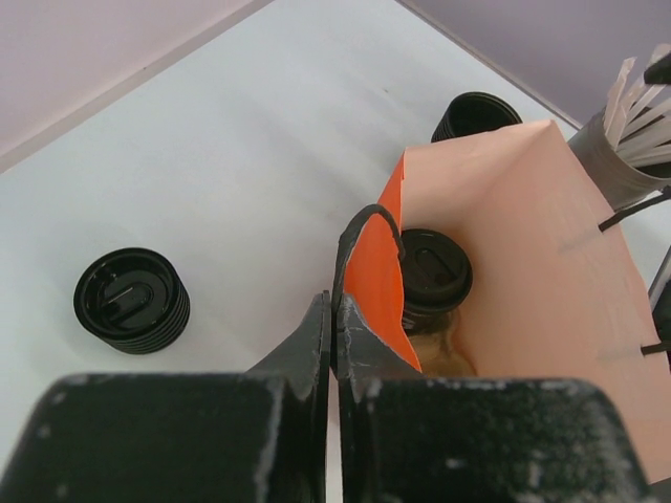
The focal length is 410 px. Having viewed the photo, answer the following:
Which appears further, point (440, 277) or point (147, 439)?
point (440, 277)

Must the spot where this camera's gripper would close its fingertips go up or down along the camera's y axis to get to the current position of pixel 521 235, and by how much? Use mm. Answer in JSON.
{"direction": "up", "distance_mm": 32}

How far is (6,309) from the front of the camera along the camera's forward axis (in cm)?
41.8

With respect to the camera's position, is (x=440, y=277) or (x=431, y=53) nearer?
(x=440, y=277)

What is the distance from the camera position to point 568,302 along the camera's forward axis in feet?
0.880

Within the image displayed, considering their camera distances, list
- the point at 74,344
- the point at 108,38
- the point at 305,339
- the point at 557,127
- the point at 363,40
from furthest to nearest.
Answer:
the point at 363,40 > the point at 108,38 > the point at 74,344 > the point at 557,127 > the point at 305,339

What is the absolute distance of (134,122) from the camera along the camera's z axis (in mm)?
524

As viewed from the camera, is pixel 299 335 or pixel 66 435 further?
pixel 299 335

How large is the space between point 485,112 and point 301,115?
246 millimetres

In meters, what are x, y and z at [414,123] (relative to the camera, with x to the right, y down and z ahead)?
(0.111, -0.193, 0.598)

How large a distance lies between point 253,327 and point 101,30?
398 mm

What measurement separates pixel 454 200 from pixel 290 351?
0.280 meters

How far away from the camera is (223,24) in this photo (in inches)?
24.14

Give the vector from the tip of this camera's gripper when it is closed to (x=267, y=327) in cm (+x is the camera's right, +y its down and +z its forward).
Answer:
(-7.7, 6.3, 30.5)

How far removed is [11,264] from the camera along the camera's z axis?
435mm

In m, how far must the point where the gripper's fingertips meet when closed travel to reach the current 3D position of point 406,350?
0.068

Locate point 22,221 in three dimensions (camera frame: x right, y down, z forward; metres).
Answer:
(-0.354, -0.037, 0.454)

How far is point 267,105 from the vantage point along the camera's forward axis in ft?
1.860

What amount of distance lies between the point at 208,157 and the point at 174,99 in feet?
0.342

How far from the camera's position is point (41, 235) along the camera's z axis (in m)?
0.452

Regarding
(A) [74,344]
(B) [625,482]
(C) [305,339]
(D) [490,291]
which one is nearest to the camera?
(B) [625,482]

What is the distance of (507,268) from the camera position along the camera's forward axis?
0.331m

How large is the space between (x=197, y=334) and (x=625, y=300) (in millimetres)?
382

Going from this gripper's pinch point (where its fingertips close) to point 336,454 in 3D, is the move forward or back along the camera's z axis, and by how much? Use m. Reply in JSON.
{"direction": "back", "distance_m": 0.048}

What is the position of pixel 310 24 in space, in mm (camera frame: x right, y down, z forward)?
(-44, -361, 638)

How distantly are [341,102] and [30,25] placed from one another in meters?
0.365

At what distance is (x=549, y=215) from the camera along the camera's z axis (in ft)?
0.918
